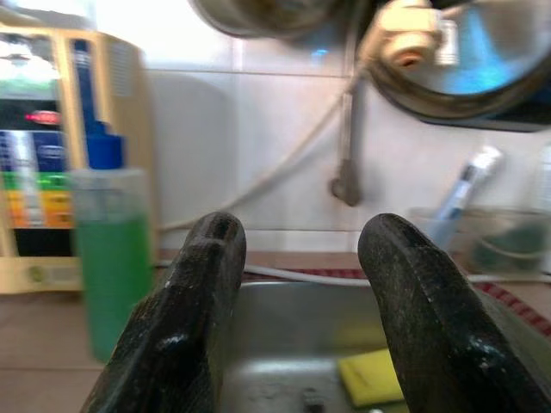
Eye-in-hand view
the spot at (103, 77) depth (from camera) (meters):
0.323
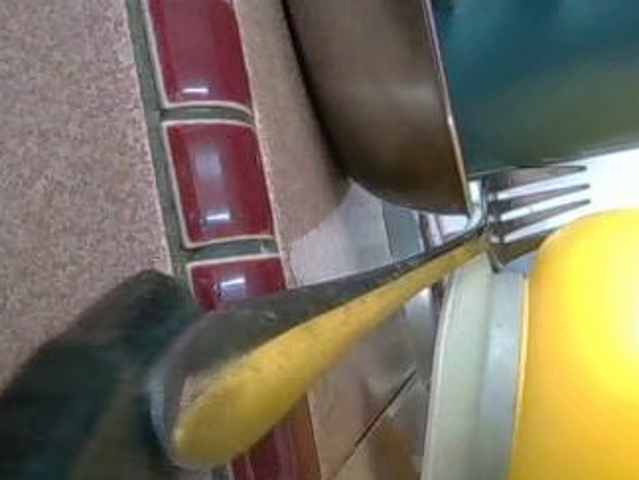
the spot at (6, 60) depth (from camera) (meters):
0.122
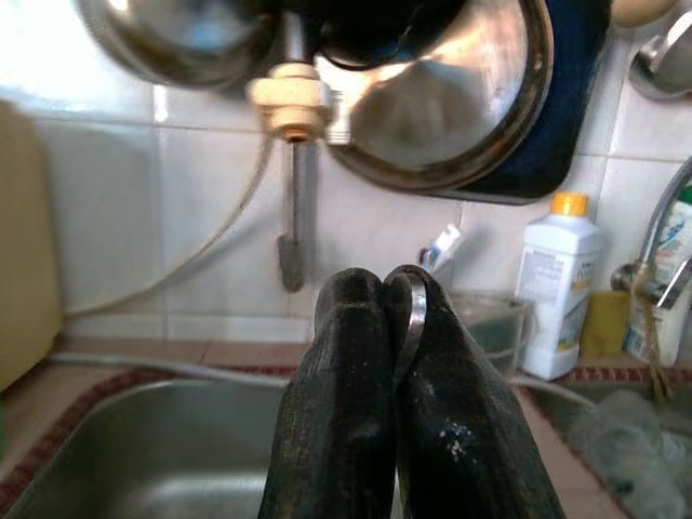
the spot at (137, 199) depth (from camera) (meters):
0.520
